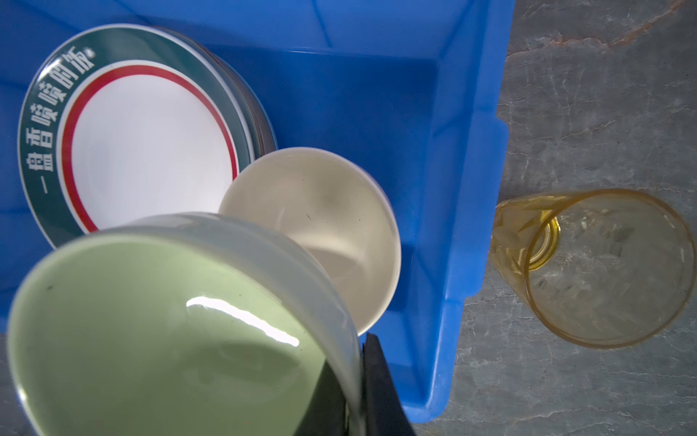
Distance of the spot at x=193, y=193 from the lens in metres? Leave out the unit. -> 0.209
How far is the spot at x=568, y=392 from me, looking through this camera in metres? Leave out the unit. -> 0.233
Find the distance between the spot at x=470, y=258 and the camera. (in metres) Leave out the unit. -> 0.132
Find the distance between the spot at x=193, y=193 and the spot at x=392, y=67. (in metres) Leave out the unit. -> 0.199
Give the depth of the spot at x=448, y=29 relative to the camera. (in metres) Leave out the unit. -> 0.166
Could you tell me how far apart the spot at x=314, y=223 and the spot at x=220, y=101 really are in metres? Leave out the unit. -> 0.116
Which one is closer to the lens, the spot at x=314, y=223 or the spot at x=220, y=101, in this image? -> spot at x=314, y=223
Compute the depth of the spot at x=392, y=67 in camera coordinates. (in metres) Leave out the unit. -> 0.212
